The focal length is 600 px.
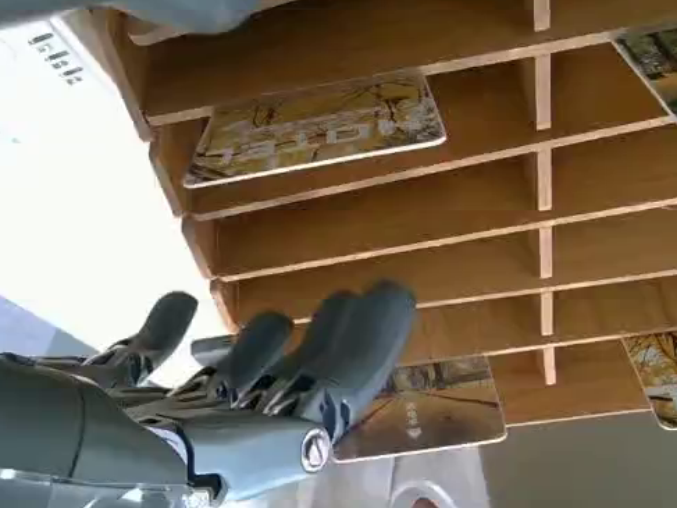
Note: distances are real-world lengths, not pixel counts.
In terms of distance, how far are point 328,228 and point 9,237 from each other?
21.8 cm

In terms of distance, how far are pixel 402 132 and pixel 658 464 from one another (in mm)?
299

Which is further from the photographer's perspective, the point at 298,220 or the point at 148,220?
the point at 148,220

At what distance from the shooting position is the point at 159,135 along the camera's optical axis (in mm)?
159

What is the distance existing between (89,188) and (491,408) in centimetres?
20.0

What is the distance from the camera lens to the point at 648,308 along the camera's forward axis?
203 millimetres

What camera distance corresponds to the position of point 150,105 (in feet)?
0.504

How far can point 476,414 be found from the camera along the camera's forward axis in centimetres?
19.1

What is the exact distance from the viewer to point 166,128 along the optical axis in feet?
0.526

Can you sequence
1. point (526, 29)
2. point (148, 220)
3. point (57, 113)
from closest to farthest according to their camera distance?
1. point (526, 29)
2. point (57, 113)
3. point (148, 220)

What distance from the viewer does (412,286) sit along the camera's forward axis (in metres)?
0.196

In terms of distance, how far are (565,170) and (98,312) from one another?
35.7 cm

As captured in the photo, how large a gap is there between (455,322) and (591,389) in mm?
54

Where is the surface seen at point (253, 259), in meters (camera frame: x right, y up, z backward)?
(-0.027, -0.002, -0.188)

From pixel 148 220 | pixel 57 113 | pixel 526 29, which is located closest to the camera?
pixel 526 29

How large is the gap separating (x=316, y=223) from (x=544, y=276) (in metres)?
0.071

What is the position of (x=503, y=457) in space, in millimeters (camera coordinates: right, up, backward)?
(94, -117, -356)

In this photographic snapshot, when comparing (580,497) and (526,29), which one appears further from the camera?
(580,497)

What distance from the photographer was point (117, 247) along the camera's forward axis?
34.1 cm

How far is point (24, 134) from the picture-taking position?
22.6 cm

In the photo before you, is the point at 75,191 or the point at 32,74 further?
the point at 75,191

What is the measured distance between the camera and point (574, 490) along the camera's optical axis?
33.7 cm

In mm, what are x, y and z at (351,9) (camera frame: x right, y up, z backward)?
(3, 64, -159)
